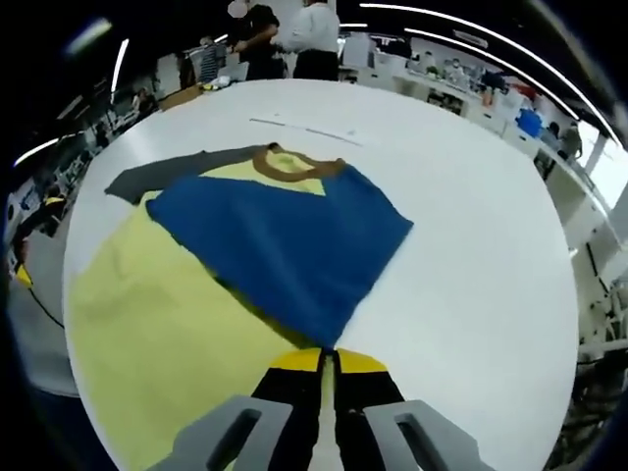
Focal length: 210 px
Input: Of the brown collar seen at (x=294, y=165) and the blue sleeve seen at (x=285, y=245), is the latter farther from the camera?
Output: no
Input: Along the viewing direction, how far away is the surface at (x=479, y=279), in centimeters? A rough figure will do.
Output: 16 cm
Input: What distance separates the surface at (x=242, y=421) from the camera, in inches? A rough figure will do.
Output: 2 in
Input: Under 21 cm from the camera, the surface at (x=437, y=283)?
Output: yes
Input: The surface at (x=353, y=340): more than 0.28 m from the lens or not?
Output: no
